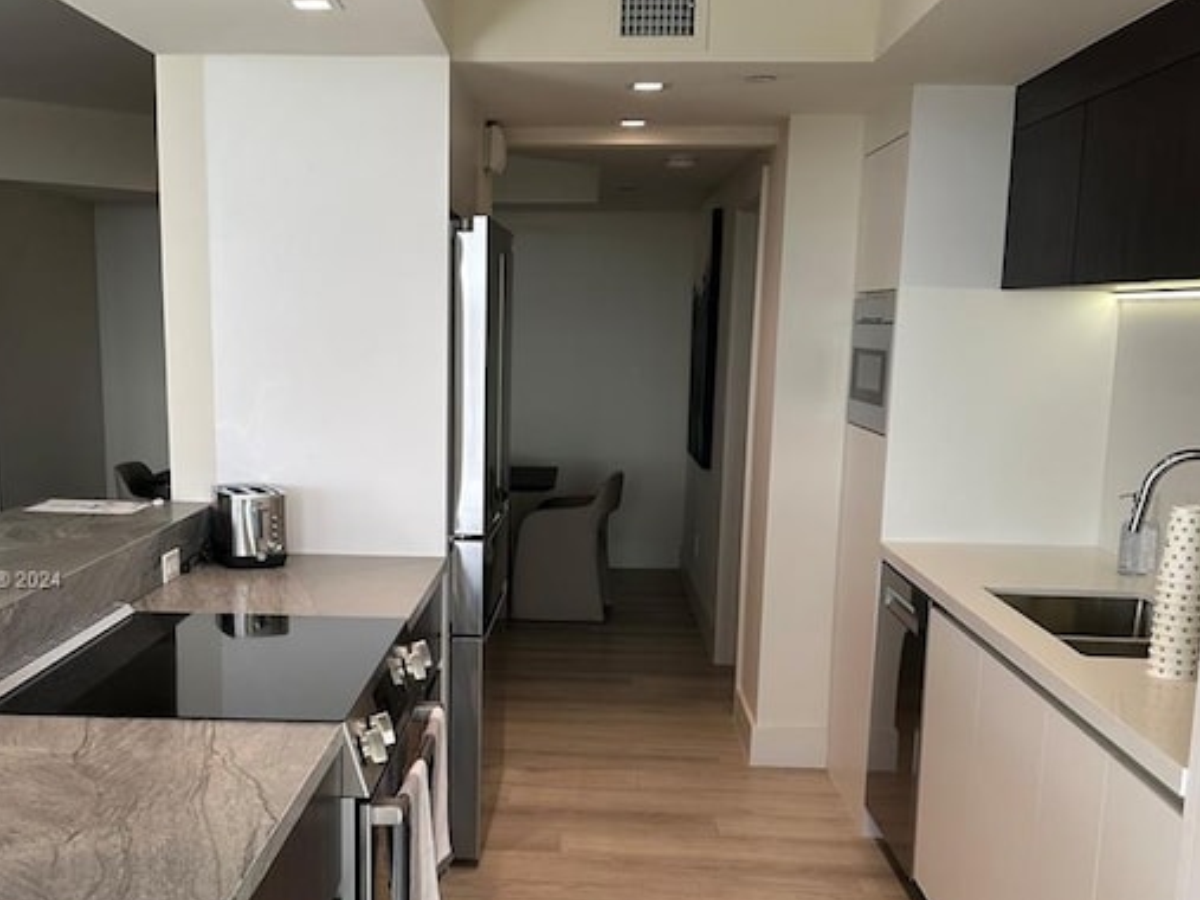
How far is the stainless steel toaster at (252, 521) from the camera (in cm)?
348.8
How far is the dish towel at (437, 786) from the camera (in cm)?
286.5
